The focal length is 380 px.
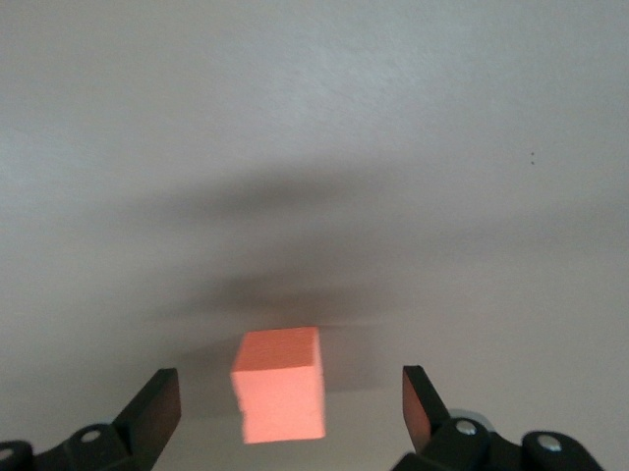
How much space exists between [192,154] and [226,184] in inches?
1.34

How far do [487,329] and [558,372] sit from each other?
81 millimetres

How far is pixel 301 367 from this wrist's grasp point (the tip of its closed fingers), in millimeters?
116

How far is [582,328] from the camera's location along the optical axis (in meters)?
0.324

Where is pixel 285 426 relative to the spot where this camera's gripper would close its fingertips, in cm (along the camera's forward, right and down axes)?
(12.3, -1.3, 8.4)

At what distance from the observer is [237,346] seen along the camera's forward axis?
332 millimetres

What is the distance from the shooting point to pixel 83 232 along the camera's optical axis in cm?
30.5

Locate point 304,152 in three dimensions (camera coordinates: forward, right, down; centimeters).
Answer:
(28.8, -1.0, -6.4)

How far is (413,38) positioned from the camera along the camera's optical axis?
26.6 cm

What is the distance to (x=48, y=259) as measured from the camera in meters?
0.311

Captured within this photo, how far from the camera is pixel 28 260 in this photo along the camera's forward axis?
31.1 cm

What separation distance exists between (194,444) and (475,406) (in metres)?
0.266

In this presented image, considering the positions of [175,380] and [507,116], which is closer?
[175,380]

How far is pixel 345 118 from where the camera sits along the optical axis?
28.1 centimetres

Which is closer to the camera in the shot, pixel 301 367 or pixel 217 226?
pixel 301 367

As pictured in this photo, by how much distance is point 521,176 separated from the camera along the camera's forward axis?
291mm

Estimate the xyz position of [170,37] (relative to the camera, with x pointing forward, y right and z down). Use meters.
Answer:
(0.267, -0.104, -0.141)

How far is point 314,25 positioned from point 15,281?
1.040 ft

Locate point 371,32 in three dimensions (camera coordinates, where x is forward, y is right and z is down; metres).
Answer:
(0.266, 0.038, -0.144)

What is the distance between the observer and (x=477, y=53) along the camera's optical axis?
0.881 ft

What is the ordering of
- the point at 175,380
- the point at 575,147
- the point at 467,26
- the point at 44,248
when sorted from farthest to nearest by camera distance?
1. the point at 44,248
2. the point at 575,147
3. the point at 467,26
4. the point at 175,380

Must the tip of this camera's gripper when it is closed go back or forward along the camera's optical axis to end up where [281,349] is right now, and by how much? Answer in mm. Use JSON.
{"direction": "forward", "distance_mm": 134}

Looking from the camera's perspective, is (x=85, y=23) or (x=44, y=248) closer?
(x=85, y=23)

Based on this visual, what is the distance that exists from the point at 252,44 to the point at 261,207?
11.8 centimetres

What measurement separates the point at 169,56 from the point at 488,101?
234 millimetres

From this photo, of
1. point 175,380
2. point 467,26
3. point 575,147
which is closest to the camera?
point 175,380

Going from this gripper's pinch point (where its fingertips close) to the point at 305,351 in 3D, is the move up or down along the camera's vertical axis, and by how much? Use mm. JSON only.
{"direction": "down", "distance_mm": 29}
